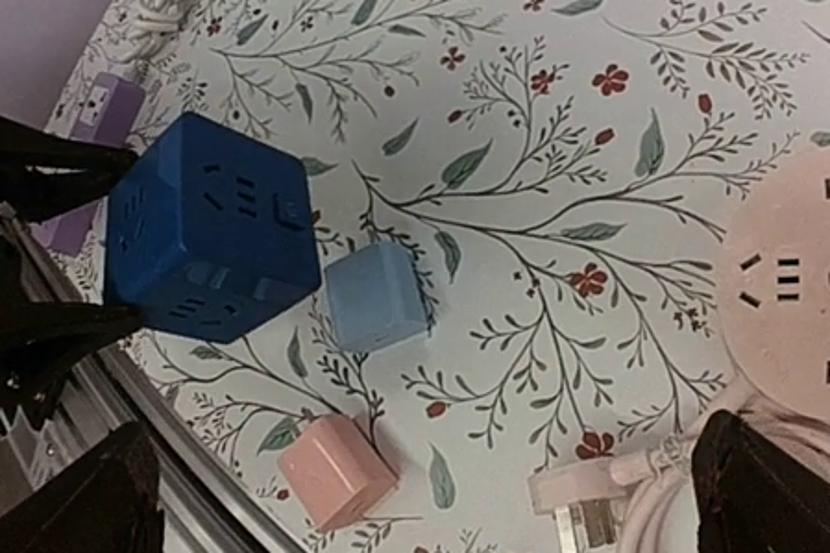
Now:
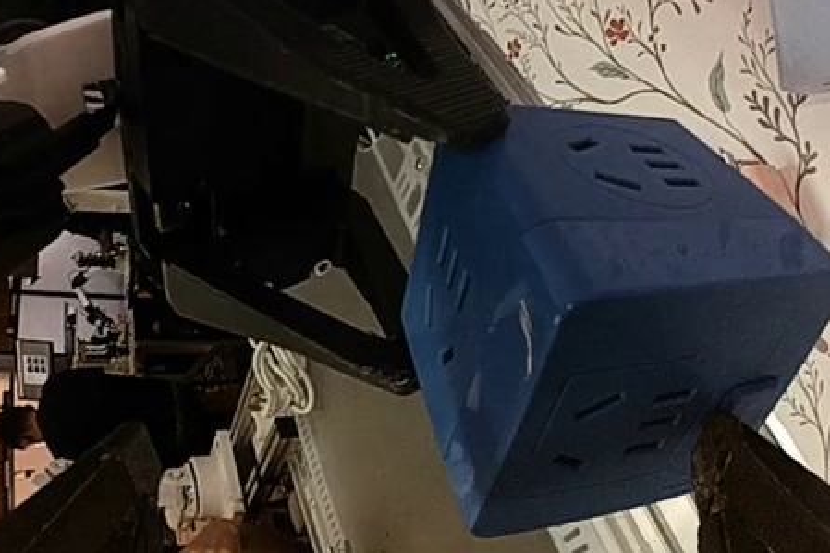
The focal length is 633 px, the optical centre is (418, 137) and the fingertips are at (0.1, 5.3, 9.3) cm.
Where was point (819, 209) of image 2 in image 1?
[393, 443]
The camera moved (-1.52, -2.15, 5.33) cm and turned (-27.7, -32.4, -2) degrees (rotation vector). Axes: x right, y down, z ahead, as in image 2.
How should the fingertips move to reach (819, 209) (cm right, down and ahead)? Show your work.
Match in image 1: (393, 443)
Lens distortion: too large to triangulate
Depth ≈ 22.1 cm
Right of the camera ≈ 16.4 cm
Down from the camera ≈ 3.0 cm
From the fingertips = (right, down, depth) - fingertips = (16.4, 3.0, 22.1) - (0.1, 5.3, 9.3) = (16.3, -2.3, 12.8) cm
Would the fingertips close on that exact spot? no
